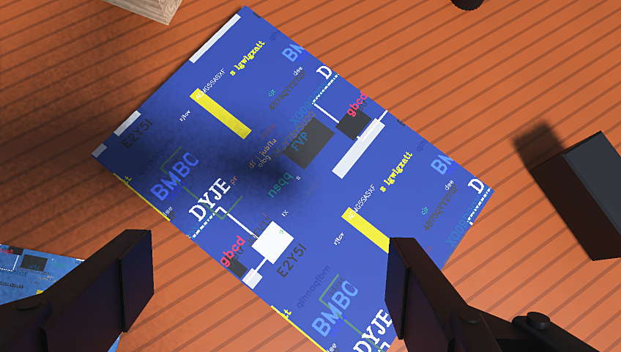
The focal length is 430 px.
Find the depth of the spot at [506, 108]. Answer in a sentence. The distance from the camera to the spot at [506, 108] is 30.3 cm.
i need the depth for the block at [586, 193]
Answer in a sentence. In this image, the depth of the block at [586, 193] is roughly 25.3 cm.
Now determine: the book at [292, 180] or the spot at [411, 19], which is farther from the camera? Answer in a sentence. Of the book at [292, 180] and the spot at [411, 19], the more distant from the viewpoint is the spot at [411, 19].
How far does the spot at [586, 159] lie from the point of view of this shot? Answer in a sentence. From the viewpoint of this photo, the spot at [586, 159] is 25.5 cm away.
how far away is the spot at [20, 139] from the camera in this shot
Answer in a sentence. Measured from the camera, the spot at [20, 139] is 27.0 cm away.
